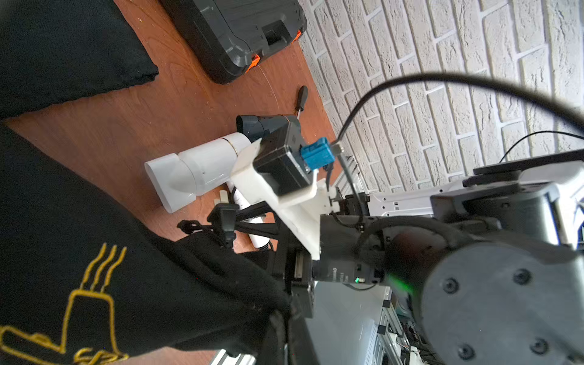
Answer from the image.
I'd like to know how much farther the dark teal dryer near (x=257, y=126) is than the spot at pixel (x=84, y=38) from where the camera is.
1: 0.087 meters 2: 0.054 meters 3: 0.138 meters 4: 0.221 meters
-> 3: 0.138 meters
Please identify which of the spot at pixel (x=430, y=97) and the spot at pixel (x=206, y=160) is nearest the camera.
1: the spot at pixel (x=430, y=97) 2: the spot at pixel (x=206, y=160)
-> 2: the spot at pixel (x=206, y=160)
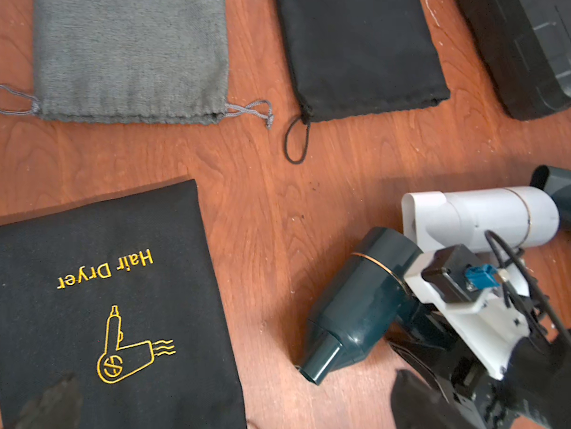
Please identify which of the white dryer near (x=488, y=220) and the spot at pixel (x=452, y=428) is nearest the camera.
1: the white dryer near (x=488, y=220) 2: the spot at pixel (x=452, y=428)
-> 2: the spot at pixel (x=452, y=428)
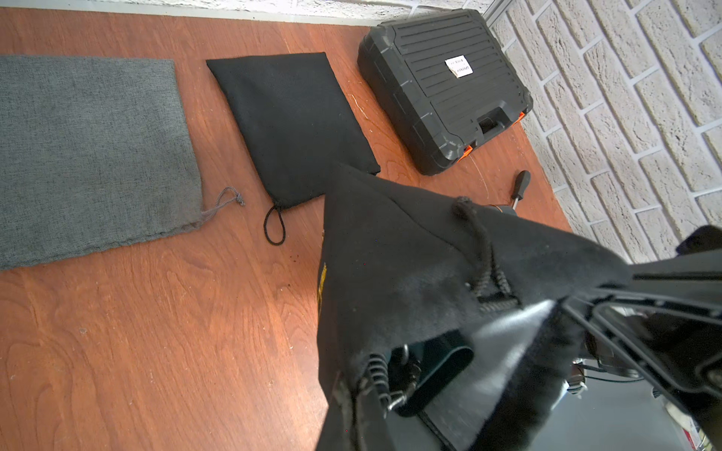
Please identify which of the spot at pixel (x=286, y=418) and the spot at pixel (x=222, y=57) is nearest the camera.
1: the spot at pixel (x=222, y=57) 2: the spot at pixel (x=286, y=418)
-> 2: the spot at pixel (x=286, y=418)
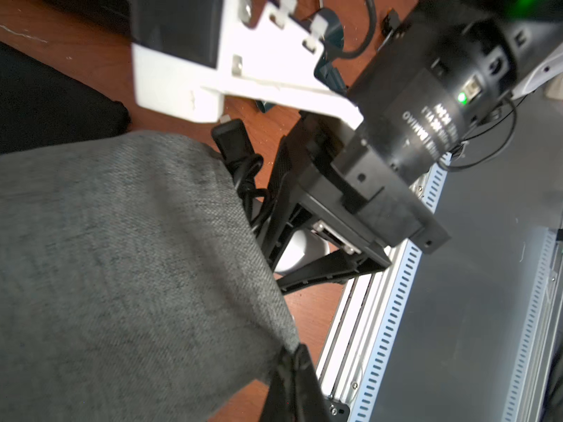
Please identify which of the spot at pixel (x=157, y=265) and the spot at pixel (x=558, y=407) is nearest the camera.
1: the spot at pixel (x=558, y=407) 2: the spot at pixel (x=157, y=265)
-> 2: the spot at pixel (x=157, y=265)
